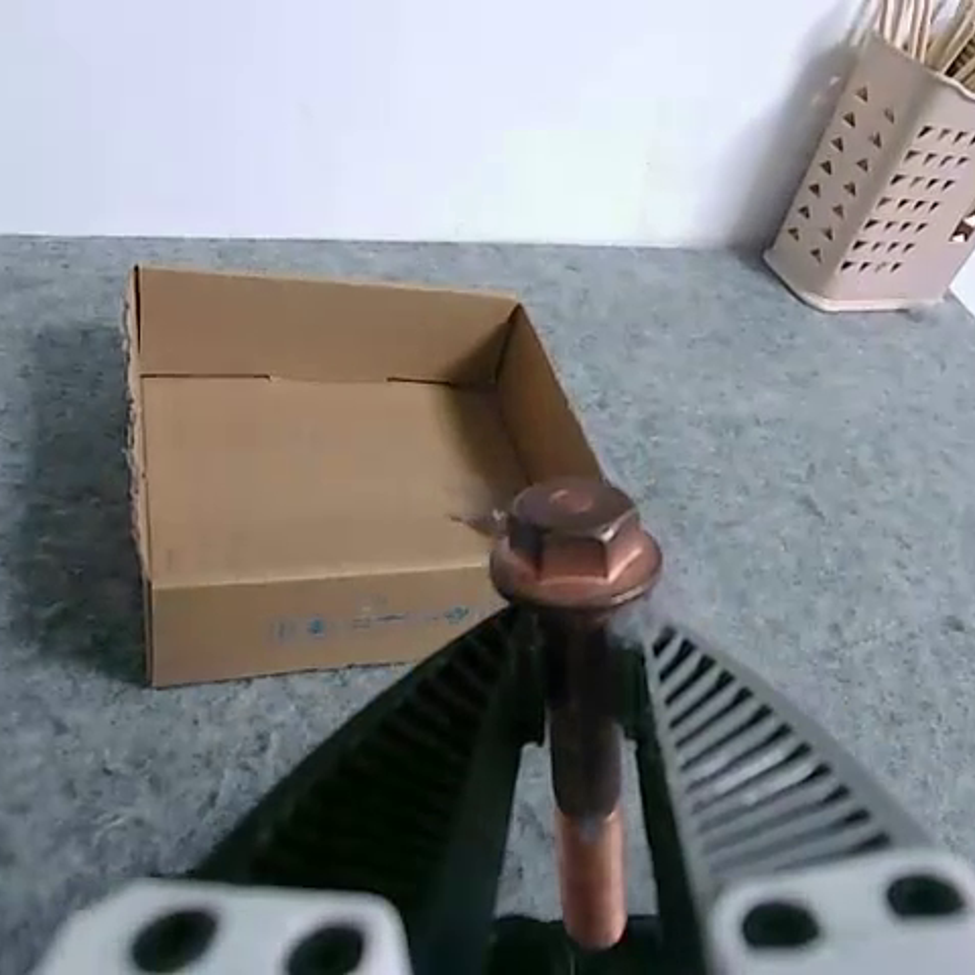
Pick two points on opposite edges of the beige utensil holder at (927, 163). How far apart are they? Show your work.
Actual span ≈ 15.2 cm
Opposite edges: (856, 308), (961, 88)
Apparent span = √((961 - 856)² + (308 - 88)²) = 244 px
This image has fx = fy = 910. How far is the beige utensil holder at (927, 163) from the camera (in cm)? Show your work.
Depth = focal length × actual span / apparent span = 910 × 15.2 / 244 = 56.7 cm
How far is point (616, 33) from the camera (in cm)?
47.9
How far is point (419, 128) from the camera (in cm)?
46.2
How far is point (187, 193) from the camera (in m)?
0.43
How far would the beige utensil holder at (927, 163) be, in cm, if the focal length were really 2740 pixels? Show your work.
Depth = focal length × actual span / apparent span = 2740 × 15.2 / 244 = 170.7 cm
